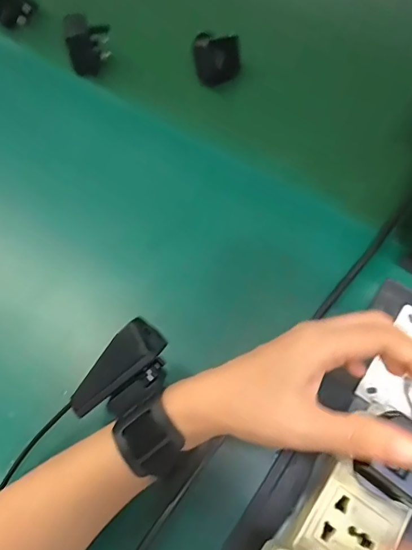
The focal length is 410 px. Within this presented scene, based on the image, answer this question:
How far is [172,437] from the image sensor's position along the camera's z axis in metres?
0.229

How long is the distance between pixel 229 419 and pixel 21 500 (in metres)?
0.139

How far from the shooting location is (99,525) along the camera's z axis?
0.860 feet

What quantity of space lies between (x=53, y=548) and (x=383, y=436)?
8.15 inches

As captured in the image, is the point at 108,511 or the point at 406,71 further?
the point at 406,71

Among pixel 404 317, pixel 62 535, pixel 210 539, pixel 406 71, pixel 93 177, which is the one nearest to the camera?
pixel 62 535

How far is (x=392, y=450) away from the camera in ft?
0.631

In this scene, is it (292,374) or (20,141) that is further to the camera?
(20,141)

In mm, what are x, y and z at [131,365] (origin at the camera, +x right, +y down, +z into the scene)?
(-46, 56, 256)

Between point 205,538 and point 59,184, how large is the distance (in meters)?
0.741

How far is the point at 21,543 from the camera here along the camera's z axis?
9.52 inches

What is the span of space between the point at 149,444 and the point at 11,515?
0.096 metres

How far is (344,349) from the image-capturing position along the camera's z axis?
21.7cm

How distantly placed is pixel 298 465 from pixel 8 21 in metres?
0.579

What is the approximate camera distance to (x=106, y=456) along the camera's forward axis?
253 millimetres

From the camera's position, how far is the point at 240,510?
28.9 cm

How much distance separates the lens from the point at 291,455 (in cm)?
29.9

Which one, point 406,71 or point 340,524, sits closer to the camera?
point 340,524

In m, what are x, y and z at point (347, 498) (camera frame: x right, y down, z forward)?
(0.091, 0.142, 0.262)

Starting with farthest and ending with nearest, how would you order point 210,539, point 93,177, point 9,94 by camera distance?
1. point 93,177
2. point 9,94
3. point 210,539

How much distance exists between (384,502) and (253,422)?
0.119m

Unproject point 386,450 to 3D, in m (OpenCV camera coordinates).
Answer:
(0.085, 0.083, 0.193)

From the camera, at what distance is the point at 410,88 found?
1.780 ft
